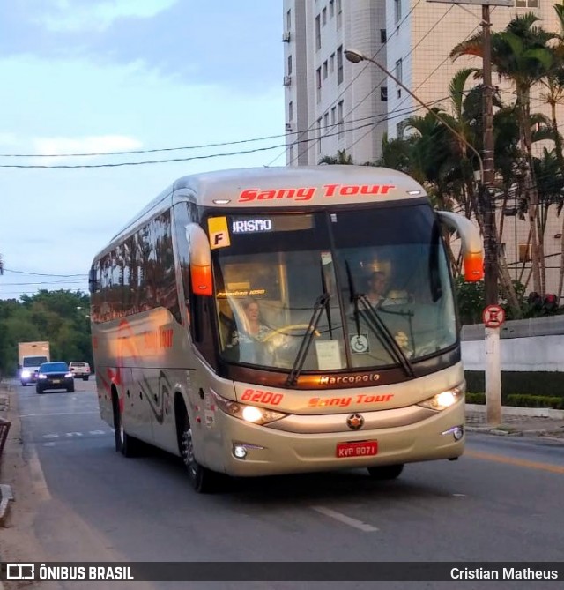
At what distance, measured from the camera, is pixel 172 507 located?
1177cm

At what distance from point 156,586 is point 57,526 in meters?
3.24

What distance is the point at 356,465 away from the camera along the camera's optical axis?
10656 mm

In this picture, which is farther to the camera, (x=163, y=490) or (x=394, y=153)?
(x=394, y=153)

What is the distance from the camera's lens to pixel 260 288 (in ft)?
35.9

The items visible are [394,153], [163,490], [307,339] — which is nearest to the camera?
[307,339]

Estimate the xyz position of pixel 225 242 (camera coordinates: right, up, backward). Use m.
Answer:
(-0.59, 0.54, -11.06)

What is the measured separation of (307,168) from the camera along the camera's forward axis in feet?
40.3

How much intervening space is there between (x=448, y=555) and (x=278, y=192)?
4501 millimetres

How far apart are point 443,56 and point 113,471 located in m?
33.3

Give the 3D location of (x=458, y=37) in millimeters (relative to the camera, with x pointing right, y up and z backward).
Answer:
(7503, 10927, -45625)

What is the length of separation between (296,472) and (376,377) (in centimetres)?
123

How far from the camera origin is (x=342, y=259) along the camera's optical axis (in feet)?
36.2

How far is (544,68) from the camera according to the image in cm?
3073

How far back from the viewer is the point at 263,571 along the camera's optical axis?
8.23m

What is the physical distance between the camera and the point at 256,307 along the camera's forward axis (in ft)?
35.7

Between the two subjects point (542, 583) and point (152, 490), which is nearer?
point (542, 583)

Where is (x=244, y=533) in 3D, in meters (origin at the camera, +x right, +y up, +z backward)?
(-0.34, -2.19, -9.89)

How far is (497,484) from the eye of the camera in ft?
40.7

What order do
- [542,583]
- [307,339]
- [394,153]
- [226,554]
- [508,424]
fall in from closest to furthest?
[542,583], [226,554], [307,339], [508,424], [394,153]

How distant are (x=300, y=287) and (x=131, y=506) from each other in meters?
3.32

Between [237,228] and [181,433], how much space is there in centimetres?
324

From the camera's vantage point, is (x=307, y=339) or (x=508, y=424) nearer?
(x=307, y=339)
